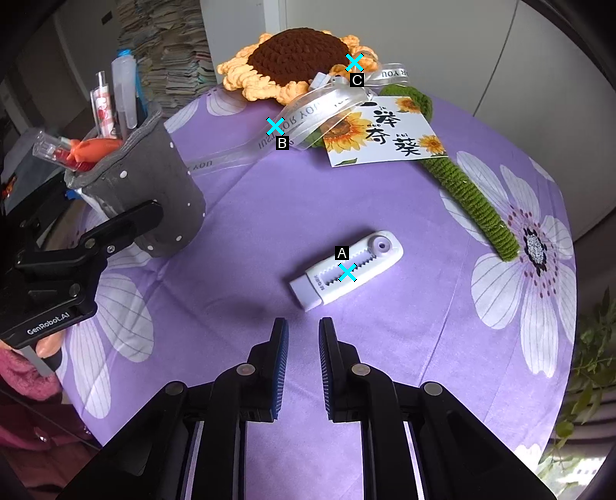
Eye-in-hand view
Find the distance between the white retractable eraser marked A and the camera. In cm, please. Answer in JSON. {"estimate_cm": 14.6}
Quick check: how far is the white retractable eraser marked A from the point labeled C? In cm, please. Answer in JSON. {"estimate_cm": 20.2}
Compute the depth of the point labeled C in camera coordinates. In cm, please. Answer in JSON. {"estimate_cm": 16.5}
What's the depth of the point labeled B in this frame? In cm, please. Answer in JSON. {"estimate_cm": 17.9}
